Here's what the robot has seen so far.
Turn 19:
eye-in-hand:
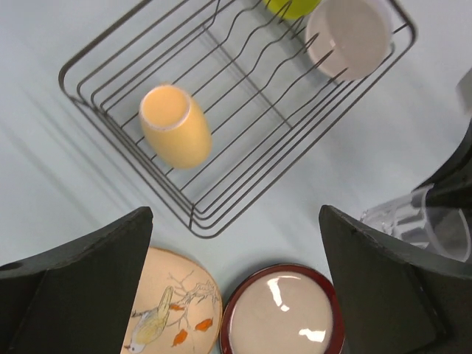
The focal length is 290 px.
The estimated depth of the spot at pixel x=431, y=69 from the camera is 52.3 cm.
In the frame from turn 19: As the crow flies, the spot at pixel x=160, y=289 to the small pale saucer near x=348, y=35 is 45.1 cm.
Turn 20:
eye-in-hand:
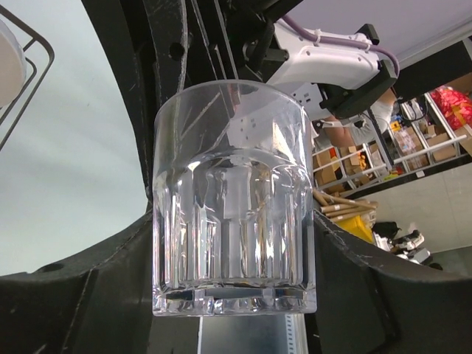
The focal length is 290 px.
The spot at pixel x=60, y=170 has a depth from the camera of 42.3 cm.
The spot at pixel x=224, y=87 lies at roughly 11.9 cm from the camera.
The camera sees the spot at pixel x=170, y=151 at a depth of 12.1 cm.
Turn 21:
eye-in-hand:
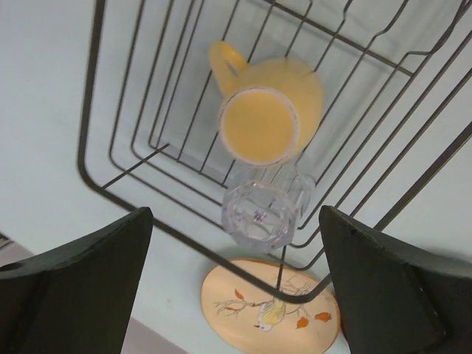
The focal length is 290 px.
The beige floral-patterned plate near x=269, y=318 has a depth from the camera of 43.6 cm.
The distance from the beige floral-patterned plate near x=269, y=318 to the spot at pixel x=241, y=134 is 34.2 cm.
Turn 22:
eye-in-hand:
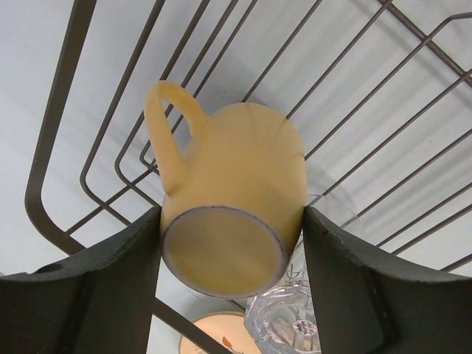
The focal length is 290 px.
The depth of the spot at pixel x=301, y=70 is 19.7 cm.
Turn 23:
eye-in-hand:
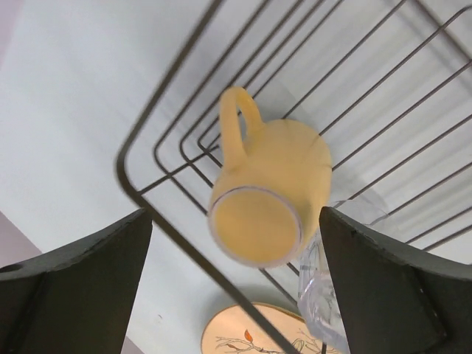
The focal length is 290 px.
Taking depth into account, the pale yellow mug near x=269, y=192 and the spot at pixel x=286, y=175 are 2.1 cm apart.
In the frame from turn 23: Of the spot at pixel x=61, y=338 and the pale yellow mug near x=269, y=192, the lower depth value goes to the spot at pixel x=61, y=338.
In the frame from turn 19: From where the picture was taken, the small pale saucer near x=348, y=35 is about 40.2 cm away.
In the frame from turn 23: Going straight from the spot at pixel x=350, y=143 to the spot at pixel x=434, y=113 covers 6.4 cm.
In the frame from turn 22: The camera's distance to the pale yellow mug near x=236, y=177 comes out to 12.2 cm.
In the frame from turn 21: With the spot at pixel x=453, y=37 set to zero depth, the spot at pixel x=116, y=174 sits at 16.5 cm.
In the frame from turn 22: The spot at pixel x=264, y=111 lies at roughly 17.9 cm from the camera.
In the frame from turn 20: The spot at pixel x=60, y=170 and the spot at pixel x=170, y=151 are 38.3 cm apart.
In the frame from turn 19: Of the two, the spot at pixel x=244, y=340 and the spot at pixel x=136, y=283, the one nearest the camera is the spot at pixel x=136, y=283.
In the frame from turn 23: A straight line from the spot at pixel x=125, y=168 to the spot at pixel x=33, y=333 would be 28.3 cm long.
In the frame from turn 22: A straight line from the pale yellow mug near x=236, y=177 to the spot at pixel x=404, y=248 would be 19.3 cm long.
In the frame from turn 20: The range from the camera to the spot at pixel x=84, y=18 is 57.2 cm.
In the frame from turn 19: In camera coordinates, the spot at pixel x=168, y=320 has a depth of 41.6 cm.
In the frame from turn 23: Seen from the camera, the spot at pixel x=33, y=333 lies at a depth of 6.6 cm.
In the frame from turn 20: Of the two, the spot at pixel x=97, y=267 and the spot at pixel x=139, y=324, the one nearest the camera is the spot at pixel x=97, y=267.
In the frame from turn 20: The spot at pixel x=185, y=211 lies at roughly 11.2 cm from the camera.
